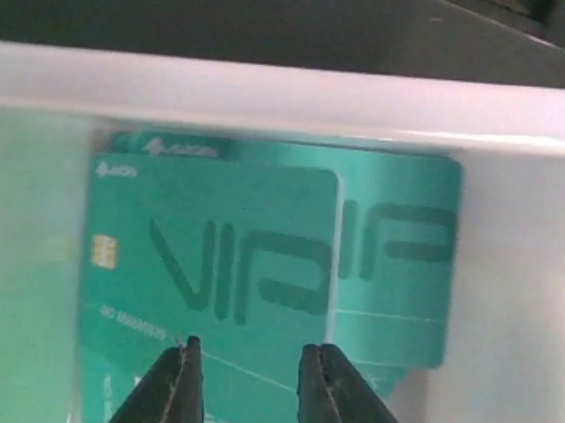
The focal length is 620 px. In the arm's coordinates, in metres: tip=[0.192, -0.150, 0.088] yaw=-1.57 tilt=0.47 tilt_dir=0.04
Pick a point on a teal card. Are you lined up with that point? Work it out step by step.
Teal card: at (213, 251)
Going straight down, the gripper lands at: (255, 300)
Gap right in the image: about -0.010 m
Gap up in the image: about 0.012 m
Image right, in the arm's axes = (cos(yaw), sin(yaw)) = (cos(-1.57), sin(-1.57)) = (0.001, -1.000)
Image up, in the arm's axes = (-sin(yaw), cos(yaw)) = (1.000, 0.001)
Move = gap right * image right + gap up * image up = -0.010 * (0.001, -1.000) + 0.012 * (1.000, 0.001) = (0.012, 0.010) m
Target = tip + move = (0.192, -0.150) + (0.012, 0.010) = (0.204, -0.140) m
Distance to move = sqrt(0.012^2 + 0.010^2) = 0.016 m
Lined up (within 0.02 m)? 0.016 < 0.02, so yes
